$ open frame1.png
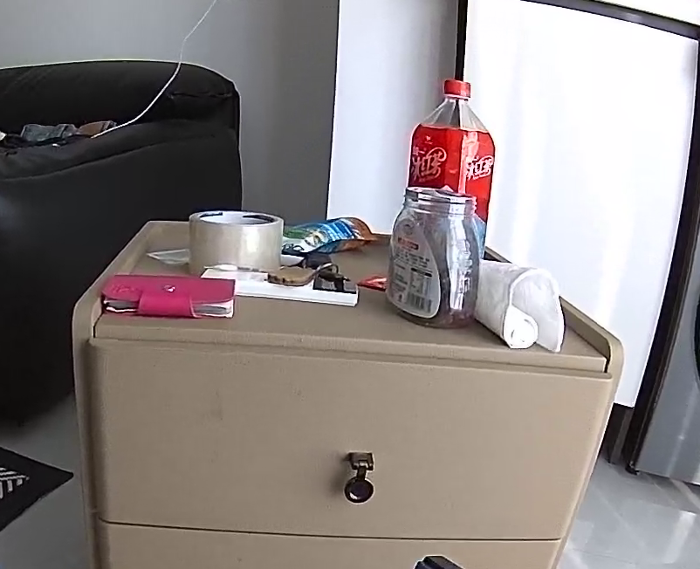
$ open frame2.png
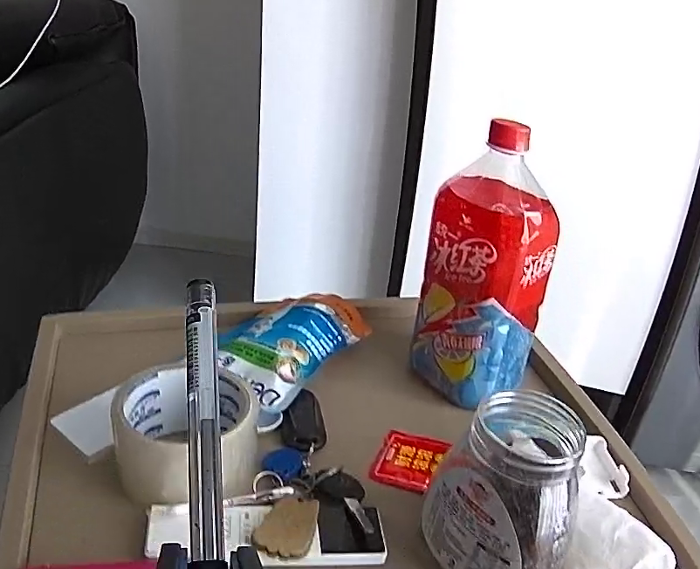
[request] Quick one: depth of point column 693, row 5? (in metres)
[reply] 0.835 m
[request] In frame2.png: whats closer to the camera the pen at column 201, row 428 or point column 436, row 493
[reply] the pen at column 201, row 428
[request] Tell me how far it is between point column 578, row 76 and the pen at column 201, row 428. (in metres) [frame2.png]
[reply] 0.934 m
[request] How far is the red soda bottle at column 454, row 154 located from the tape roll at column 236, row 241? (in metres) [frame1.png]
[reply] 0.253 m
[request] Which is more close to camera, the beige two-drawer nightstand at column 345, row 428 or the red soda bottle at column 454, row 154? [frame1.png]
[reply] the beige two-drawer nightstand
